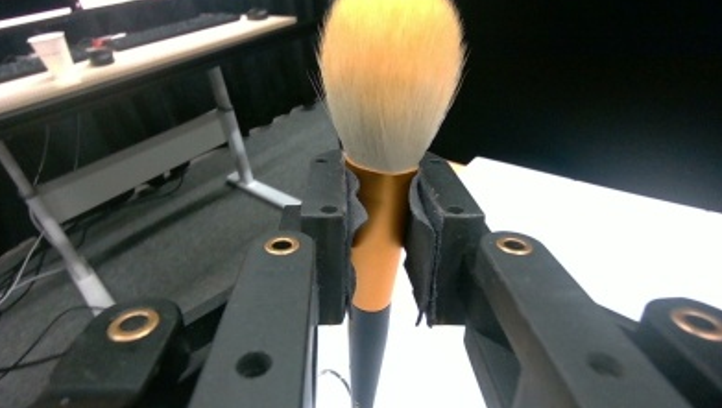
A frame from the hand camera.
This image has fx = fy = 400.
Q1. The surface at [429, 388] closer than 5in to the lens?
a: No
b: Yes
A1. a

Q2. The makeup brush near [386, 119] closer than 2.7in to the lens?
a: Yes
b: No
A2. b

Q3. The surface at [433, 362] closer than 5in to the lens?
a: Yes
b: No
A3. b

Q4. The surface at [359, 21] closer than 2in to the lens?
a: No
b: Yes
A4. a

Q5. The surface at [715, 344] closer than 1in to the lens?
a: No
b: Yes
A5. a

